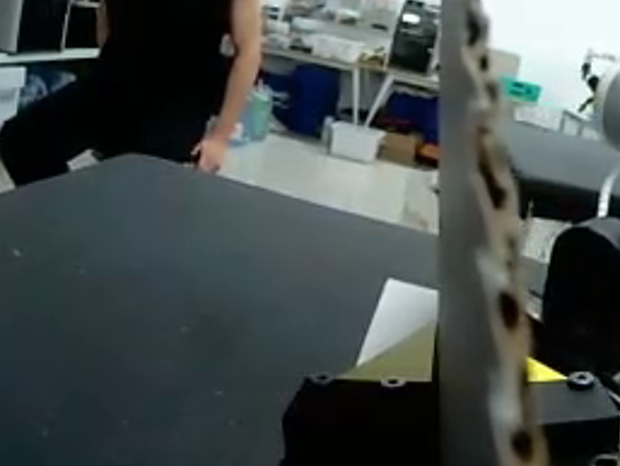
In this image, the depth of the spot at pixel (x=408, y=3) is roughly 4.128 m.
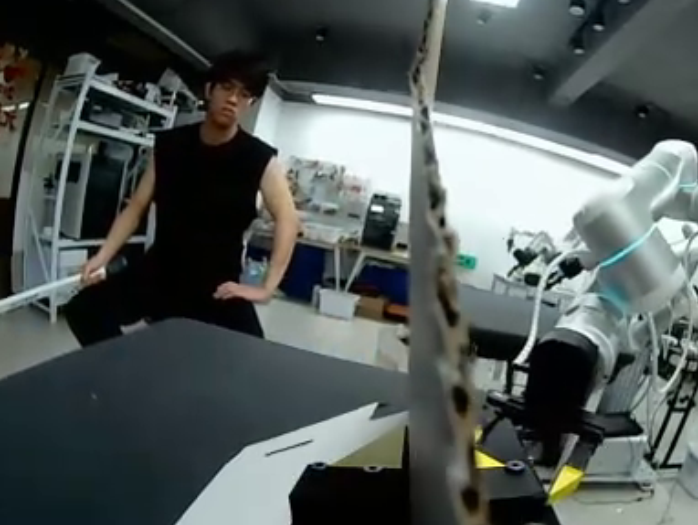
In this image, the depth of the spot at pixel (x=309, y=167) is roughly 5.208 m.
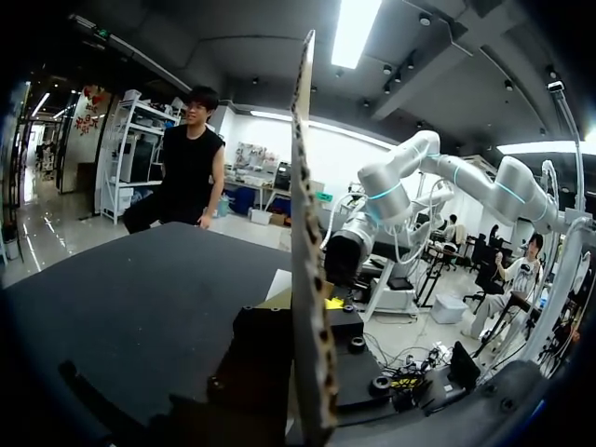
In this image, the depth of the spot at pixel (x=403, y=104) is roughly 3.399 m.
